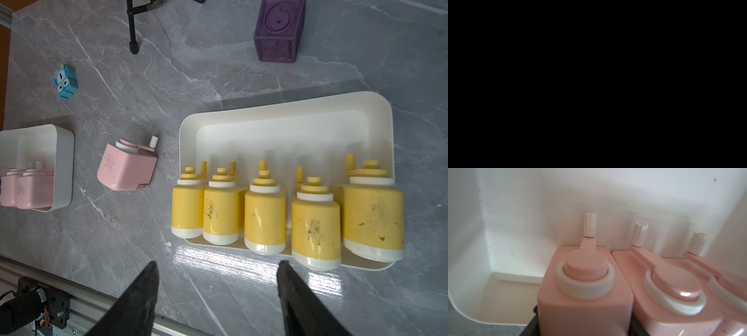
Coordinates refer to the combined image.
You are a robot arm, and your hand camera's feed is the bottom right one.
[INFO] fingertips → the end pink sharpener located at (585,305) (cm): 3.9
